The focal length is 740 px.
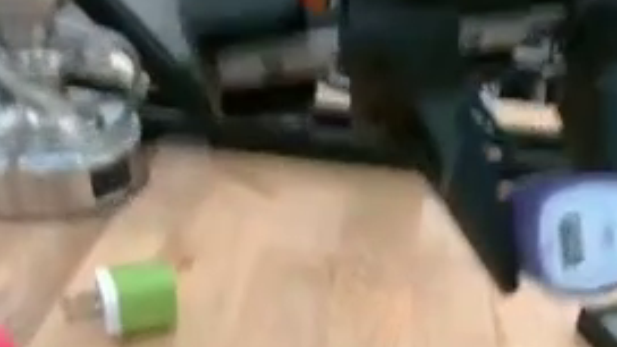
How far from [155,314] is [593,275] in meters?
0.245

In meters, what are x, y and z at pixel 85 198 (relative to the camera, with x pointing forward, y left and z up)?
(0.469, 0.128, -0.017)

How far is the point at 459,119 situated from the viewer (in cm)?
20.1

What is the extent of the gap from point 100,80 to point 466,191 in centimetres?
36.5

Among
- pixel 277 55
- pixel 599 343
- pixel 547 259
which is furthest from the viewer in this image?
pixel 599 343

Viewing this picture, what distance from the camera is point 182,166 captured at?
53.1 cm

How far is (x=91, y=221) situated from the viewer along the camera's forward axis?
465mm

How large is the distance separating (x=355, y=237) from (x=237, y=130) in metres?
0.135

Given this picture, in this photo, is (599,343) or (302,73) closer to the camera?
(302,73)

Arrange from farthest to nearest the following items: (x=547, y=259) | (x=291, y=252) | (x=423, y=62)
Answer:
1. (x=291, y=252)
2. (x=423, y=62)
3. (x=547, y=259)

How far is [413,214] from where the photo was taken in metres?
0.490

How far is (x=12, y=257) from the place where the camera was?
0.429 m

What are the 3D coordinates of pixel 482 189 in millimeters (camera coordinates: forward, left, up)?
(195, -47, -4)

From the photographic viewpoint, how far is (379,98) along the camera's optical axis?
0.224m

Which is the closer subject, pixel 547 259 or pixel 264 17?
pixel 547 259

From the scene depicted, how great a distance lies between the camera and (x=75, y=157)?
467 mm

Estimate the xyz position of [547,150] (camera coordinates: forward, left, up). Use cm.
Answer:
(57.2, -19.2, 2.0)

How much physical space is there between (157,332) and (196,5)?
0.678ft

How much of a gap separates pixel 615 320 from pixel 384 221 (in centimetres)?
16.8

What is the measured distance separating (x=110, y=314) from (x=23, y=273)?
3.14 inches

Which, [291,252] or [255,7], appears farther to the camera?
[291,252]

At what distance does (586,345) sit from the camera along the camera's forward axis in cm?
37.1

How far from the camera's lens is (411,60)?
0.205 m
